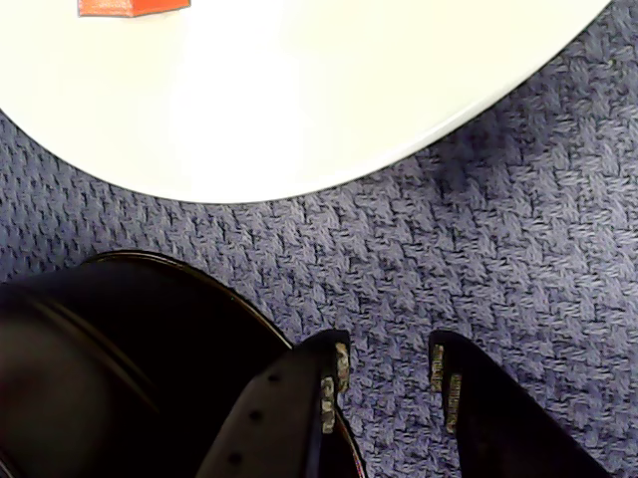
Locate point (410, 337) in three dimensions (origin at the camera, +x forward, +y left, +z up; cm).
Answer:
(13.5, -1.3, -2.5)

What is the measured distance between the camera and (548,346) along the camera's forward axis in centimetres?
11.7

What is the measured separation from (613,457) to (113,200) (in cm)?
17.1

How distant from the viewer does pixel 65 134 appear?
0.13 metres

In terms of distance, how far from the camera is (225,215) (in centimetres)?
14.9

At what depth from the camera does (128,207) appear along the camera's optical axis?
0.16m

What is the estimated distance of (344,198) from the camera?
131 millimetres

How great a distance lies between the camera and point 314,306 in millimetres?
146

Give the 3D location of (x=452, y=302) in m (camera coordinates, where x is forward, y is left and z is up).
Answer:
(0.126, -0.022, -0.015)

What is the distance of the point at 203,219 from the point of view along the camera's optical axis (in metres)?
0.15

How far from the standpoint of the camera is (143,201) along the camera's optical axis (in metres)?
0.16

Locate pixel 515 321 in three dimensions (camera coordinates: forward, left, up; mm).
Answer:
(119, -36, -19)

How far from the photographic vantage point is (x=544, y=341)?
0.12m
